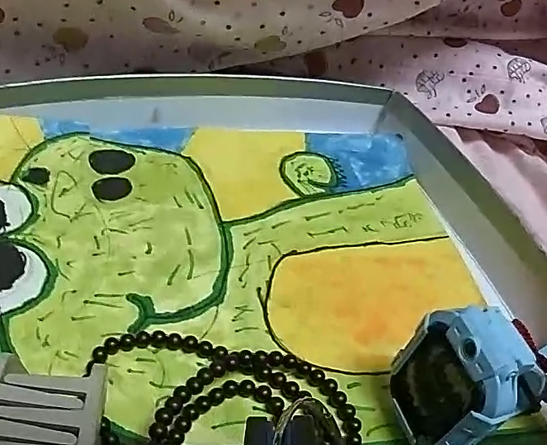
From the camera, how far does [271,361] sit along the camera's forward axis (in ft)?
0.584

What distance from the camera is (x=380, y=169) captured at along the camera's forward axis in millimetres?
298

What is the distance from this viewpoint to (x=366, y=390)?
0.590ft

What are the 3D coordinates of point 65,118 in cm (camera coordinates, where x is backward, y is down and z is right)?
(-26.1, -6.0, -11.4)

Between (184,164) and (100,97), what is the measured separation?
0.208 feet

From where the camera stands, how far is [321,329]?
0.199m

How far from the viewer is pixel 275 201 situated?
25.4 cm

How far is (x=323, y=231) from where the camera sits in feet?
0.806

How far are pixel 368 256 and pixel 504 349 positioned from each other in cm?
10.9

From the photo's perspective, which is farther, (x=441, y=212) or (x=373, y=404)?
(x=441, y=212)

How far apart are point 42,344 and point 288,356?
91mm

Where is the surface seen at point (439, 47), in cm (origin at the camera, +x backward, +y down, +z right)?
(-35.5, -13.6, 12.3)

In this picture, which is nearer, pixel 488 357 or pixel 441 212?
pixel 488 357

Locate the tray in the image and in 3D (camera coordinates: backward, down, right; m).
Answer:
(468, 174), at (-0.267, -0.029, 0.107)

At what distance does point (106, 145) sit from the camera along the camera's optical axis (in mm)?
263

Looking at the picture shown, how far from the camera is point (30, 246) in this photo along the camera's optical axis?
0.665ft

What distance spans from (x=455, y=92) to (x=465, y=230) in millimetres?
144

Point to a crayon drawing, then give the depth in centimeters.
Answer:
(351, 282), 22.4 centimeters

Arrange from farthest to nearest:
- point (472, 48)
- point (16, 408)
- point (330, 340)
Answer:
point (472, 48) → point (330, 340) → point (16, 408)
